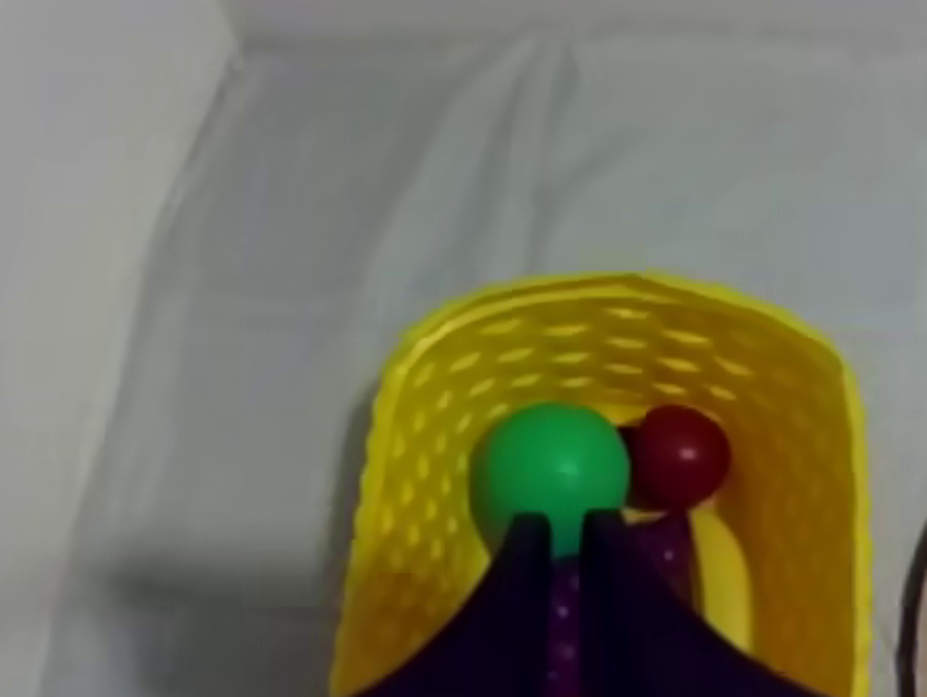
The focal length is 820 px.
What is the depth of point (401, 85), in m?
0.53
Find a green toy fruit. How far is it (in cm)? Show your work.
Location: (552, 456)
Opposite edges: (475, 466), (626, 490)
Apparent span = sqrt((626 - 475)^2 + (490 - 466)^2) = 153 px
Physical span: about 6.8 cm
Depth = focal length * physical span / apparent span = 820 * 6.8 / 153 = 36.4 cm
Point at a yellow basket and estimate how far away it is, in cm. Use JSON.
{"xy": [621, 345], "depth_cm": 35.7}
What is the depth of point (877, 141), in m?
0.48
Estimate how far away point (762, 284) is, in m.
0.44
